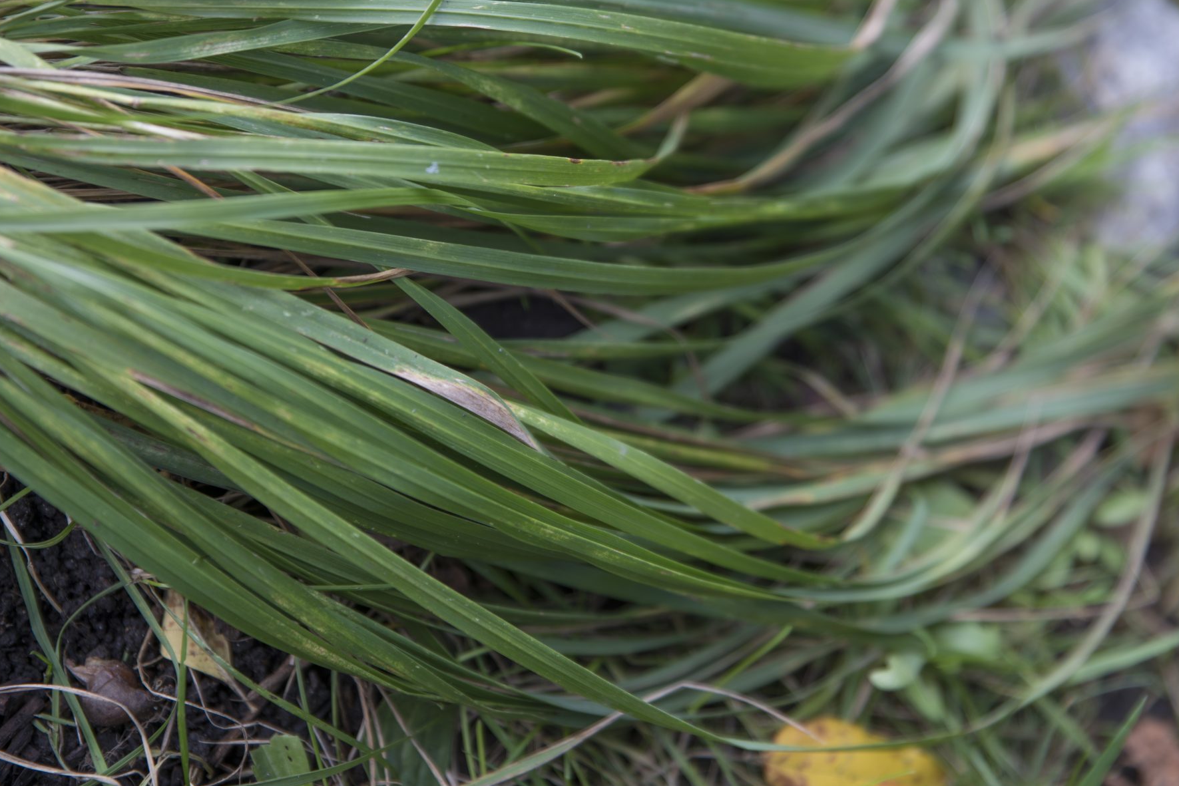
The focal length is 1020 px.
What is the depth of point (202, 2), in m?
0.268
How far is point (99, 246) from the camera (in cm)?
24.5
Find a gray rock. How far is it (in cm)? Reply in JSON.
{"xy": [1159, 116], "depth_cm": 42.1}
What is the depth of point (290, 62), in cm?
27.7
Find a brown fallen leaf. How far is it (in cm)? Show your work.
Pixel: (198, 633)
Edge pixels: (165, 597), (230, 683)
Size in pixels = √((230 - 165)² + (683 - 597)²) = 108 px
Real size ≈ 3.0 cm
Distance from the camera = focal length · real size / size in pixels = 1020 · 3.0 / 108 = 28.3 cm
